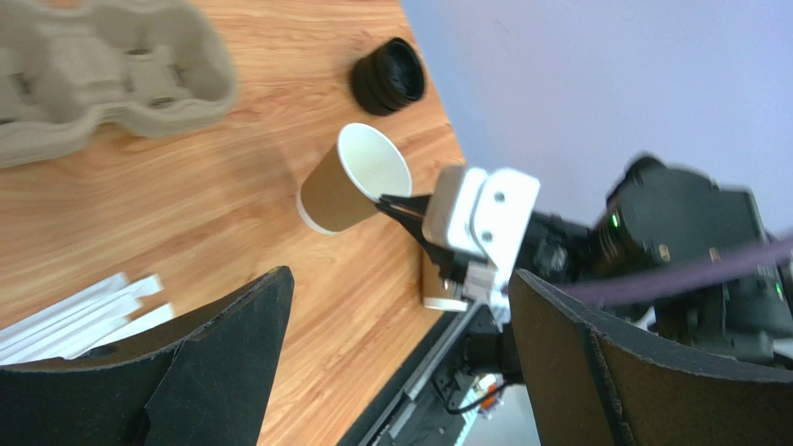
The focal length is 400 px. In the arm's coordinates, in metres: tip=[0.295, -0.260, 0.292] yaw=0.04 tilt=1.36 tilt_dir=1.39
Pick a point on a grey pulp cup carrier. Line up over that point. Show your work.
Grey pulp cup carrier: at (101, 74)
Where the gripper would land: (152, 337)
Offset right in the picture: about -0.093 m
Offset up in the picture: about 0.162 m
Picture right, in the arm's axes = (cos(yaw), sin(yaw)) = (cos(0.04), sin(0.04)) = (0.999, 0.040)
Picture up, in the arm's axes = (-sin(yaw), cos(yaw)) = (-0.040, 0.999)
Move = offset right * picture right + offset up * picture up = -0.093 * (0.999, 0.040) + 0.162 * (-0.040, 0.999) = (-0.099, 0.158) m
New position = tip + move = (0.295, -0.260) + (-0.099, 0.158) = (0.196, -0.102) m
Length of the move = sqrt((-0.099)^2 + 0.158^2) = 0.186 m
Already lined up (within 0.02 m)? 0.186 >= 0.02, so no
